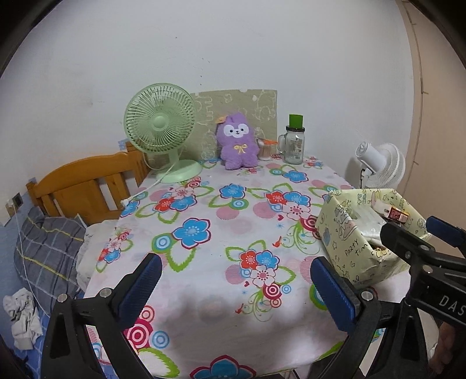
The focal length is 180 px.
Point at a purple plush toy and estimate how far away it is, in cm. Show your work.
Position in the image: (235, 137)
Edges: (220, 145), (255, 137)
Apparent span = √((255 - 220)² + (145 - 137)²) = 36 px
Real span ≈ 13.0 cm
Depth = focal length · real span / apparent span = 180 · 13.0 / 36 = 65.0 cm
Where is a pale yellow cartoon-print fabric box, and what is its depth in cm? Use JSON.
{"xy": [366, 266], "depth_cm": 17.5}
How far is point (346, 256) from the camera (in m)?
0.220
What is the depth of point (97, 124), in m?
0.554
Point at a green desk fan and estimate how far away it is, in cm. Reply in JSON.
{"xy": [159, 115], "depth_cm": 41.2}
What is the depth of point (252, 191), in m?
0.493
